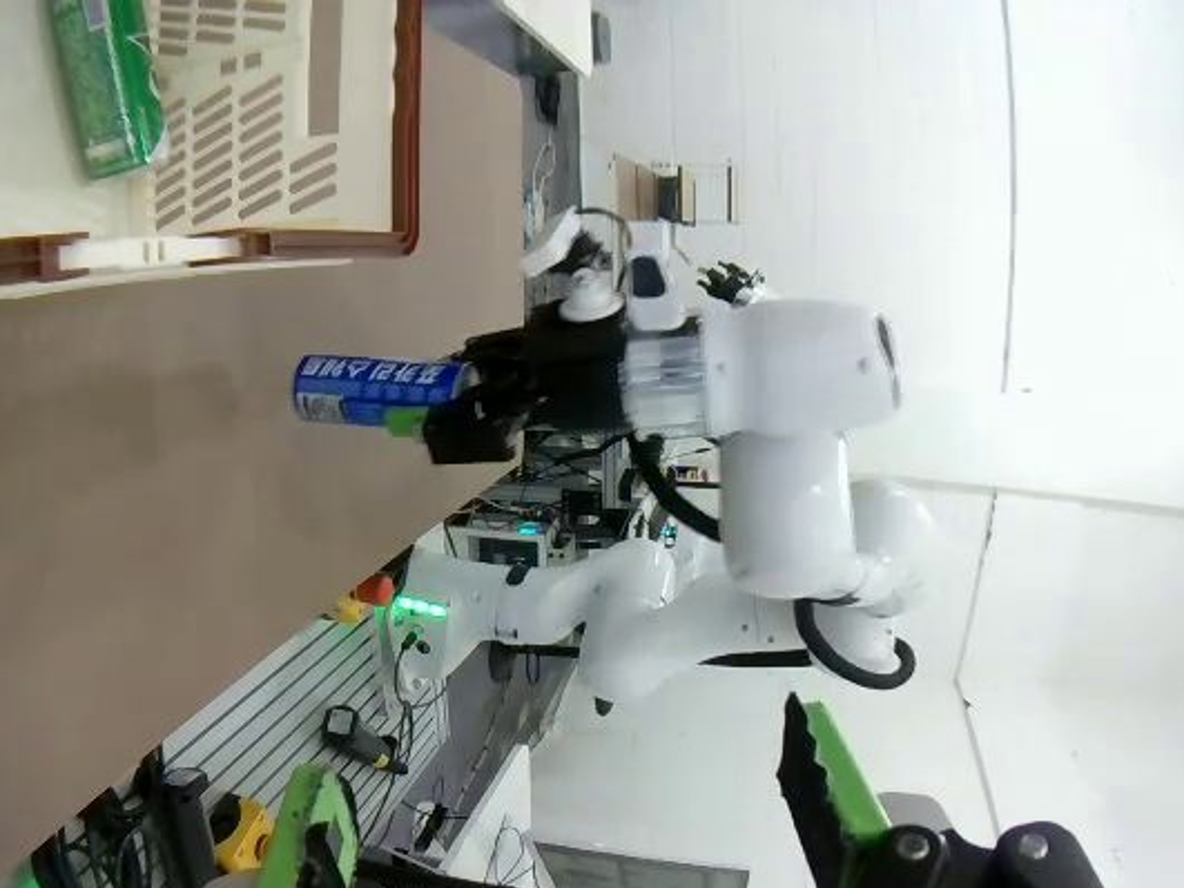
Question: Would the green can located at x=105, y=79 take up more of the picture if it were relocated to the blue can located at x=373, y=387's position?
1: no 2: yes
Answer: 1

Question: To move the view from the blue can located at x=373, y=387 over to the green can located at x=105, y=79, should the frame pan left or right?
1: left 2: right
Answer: 1

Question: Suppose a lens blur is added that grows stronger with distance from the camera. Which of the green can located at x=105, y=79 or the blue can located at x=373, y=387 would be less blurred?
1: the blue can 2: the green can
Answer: 2

